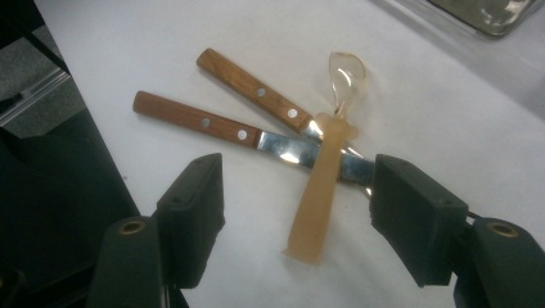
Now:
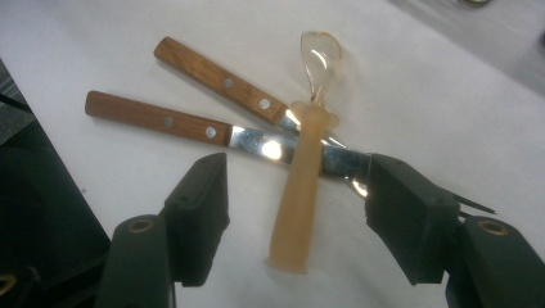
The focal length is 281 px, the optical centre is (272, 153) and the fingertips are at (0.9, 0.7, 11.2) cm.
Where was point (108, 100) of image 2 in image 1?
[154, 100]
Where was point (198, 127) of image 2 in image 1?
[231, 130]
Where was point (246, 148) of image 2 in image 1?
[272, 151]
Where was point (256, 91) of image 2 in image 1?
[285, 102]
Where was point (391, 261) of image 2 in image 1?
[398, 262]
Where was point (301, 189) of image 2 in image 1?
[320, 191]
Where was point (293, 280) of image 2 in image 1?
[306, 272]
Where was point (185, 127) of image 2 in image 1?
[220, 129]
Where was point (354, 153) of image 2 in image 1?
[370, 163]
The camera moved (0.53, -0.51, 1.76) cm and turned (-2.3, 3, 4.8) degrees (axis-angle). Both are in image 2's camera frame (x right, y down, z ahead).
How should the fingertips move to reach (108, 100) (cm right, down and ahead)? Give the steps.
In image 1: (154, 100)
Lens distortion: small
Without the rotation = (154, 100) rotated by (2.3, -3, -4.8) degrees = (131, 98)
Shift in x = 131 − 108 = 23 px
Pixels from centre = 131 − 272 = -141 px
Depth = (focal length × move right − pixels from centre × move ahead) / shift = (281 × 0.53 − (-141) × 1.76) / 23 = (148.93 − (-248.16)) / 23 = 397.09 / 23 = 17.3 cm
Right of the camera = (x − centre x) × depth / focal length = (108 − 272) × 17.3 / 281 = -10.1 cm
Down from the camera = (y − centre y) × depth / focal length = (100 − 153) × 17.3 / 281 = -3.3 cm
From the fingertips = (right, down, depth) − fingertips = (-10.1, -3.3, 17.3) − (0.9, 0.7, 11.2) = (-11.0, -4.0, 6.1) cm
Is that point where the fingertips would close? no
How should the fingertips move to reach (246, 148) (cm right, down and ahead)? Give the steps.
In image 1: (272, 151)
Lens distortion: small
Without the rotation = (272, 151) rotated by (2.3, -3, -4.8) degrees = (257, 140)
Shift in x = 257 − 246 = 11 px
Pixels from centre = 257 − 272 = -15 px
Depth = (focal length × move right − pixels from centre × move ahead) / shift = (281 × 0.53 − (-15) × 1.76) / 11 = (148.93 − (-26.4)) / 11 = 175.33 / 11 = 15.9 cm
Right of the camera = (x − centre x) × depth / focal length = (246 − 272) × 15.9 / 281 = -1.5 cm
Down from the camera = (y − centre y) × depth / focal length = (148 − 153) × 15.9 / 281 = -0.3 cm
From the fingertips = (right, down, depth) − fingertips = (-1.5, -0.3, 15.9) − (0.9, 0.7, 11.2) = (-2.4, -1.0, 4.7) cm
Is that point where the fingertips would close? no
